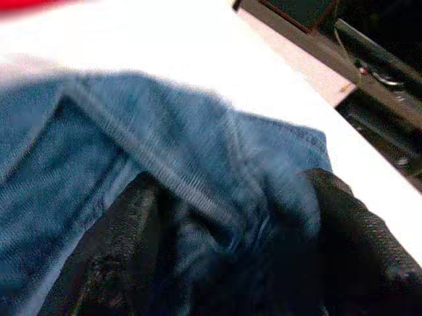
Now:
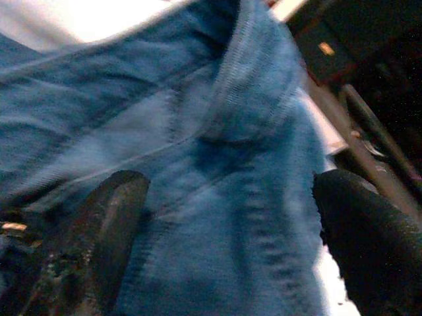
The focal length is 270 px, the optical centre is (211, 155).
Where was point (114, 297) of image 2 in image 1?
on the gripper
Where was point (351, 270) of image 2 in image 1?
on the gripper
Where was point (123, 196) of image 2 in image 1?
on the gripper
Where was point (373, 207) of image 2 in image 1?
on the gripper
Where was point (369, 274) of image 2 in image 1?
on the gripper
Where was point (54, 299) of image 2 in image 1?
on the gripper
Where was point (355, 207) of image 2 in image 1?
on the gripper
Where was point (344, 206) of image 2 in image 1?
on the gripper
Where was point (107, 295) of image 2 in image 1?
on the gripper
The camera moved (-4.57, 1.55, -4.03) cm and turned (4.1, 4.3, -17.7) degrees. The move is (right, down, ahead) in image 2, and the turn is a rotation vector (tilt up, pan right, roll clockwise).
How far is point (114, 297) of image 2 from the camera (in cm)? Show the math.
Same point in image 1: it moves with the camera, so can't triangulate
Depth by eye: about 7.4 cm
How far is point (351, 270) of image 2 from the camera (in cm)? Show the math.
Same point in image 1: it moves with the camera, so can't triangulate
Depth by eye: about 7.7 cm
